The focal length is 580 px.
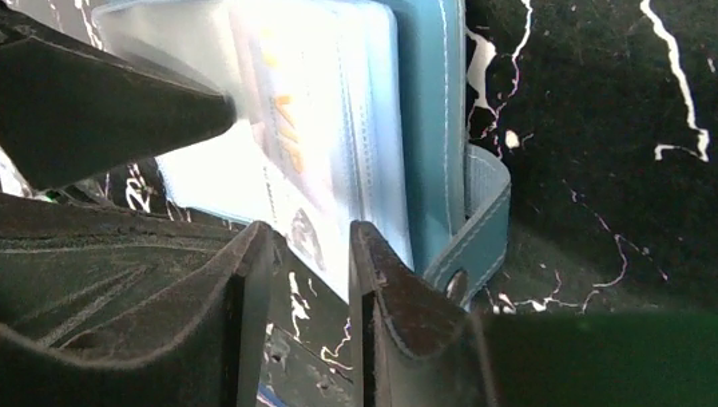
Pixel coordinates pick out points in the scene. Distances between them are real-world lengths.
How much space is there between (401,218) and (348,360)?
0.384ft

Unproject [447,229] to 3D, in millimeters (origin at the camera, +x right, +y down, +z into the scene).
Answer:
(24, 7, 158)

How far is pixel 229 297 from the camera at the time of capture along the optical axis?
95 millimetres

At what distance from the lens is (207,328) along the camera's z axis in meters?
0.08

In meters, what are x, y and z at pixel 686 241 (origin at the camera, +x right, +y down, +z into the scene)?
(0.073, 0.008, 0.132)

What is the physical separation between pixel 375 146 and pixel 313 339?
139mm

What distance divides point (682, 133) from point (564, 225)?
3.9cm

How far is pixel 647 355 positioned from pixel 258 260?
0.10 meters

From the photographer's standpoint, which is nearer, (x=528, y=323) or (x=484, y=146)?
(x=528, y=323)

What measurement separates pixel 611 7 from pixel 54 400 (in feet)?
0.39

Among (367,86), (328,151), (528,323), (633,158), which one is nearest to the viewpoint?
(528,323)

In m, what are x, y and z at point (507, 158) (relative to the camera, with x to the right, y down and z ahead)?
(0.039, -0.012, 0.152)

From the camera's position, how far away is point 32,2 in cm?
30.9

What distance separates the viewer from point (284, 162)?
19.5 centimetres

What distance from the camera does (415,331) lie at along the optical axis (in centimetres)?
7.8

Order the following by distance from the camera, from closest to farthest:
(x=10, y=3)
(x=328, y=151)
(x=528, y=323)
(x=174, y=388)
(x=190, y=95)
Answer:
(x=528, y=323), (x=174, y=388), (x=328, y=151), (x=190, y=95), (x=10, y=3)

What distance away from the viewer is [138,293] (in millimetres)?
143

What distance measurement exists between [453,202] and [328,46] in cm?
5.4

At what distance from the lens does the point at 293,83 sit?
0.17m

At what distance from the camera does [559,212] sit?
150 millimetres

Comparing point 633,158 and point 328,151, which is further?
point 328,151

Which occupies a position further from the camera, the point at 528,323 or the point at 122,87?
the point at 122,87

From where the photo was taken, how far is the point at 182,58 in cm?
20.3
